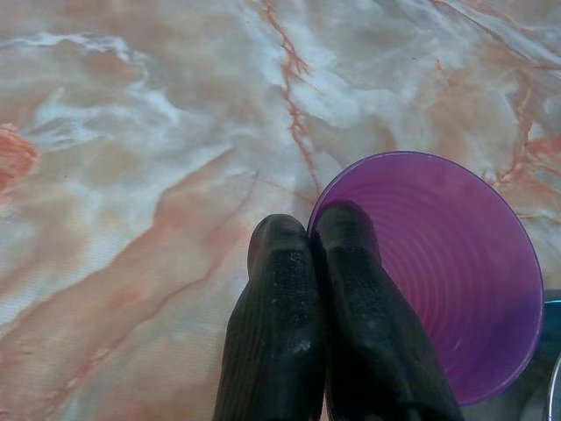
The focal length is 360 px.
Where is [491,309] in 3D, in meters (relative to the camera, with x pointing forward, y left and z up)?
(0.121, -0.072, -0.034)

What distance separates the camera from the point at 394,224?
14.0 cm

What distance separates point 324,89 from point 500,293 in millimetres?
193

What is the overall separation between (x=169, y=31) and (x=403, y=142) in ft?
0.622

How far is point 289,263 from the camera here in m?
0.073

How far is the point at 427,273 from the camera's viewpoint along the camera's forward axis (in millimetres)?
140

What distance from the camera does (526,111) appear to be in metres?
0.313

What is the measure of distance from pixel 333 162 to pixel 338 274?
17.0 centimetres

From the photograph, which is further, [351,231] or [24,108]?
[24,108]

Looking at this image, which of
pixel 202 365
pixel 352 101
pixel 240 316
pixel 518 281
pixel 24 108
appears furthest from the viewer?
pixel 352 101

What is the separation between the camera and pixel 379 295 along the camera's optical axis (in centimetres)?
6.2

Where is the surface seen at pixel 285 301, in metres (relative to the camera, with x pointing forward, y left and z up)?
(0.062, -0.001, -0.016)

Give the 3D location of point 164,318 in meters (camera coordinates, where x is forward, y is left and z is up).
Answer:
(0.161, 0.054, -0.050)

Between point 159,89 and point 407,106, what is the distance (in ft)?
0.606

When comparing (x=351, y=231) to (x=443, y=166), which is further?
(x=443, y=166)

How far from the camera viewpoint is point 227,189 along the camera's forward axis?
7.96 inches

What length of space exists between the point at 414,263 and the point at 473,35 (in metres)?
0.333

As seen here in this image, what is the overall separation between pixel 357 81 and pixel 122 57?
0.564ft

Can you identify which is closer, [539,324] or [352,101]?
[539,324]

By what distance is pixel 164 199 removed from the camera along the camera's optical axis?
0.190 m

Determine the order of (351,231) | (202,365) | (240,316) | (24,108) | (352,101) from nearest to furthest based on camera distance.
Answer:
(240,316)
(351,231)
(202,365)
(24,108)
(352,101)

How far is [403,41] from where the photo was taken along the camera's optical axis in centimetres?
32.5

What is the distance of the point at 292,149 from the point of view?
0.229 meters
